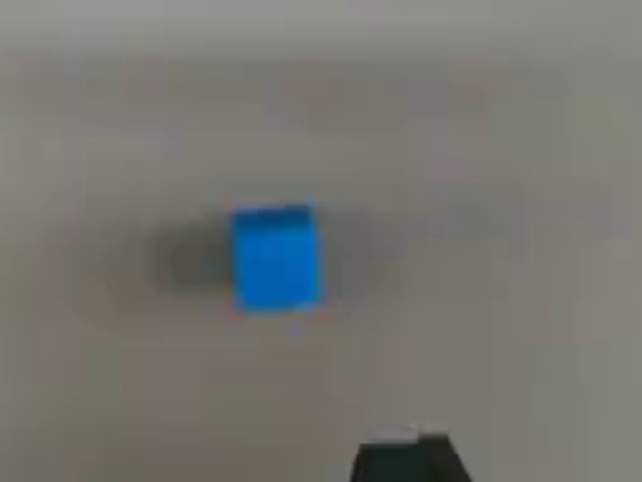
To grasp the small bright blue magnetic cube at (273, 238), the gripper must open about 4 centimetres.
The estimated depth of the small bright blue magnetic cube at (273, 238) from the camera is 42 centimetres.
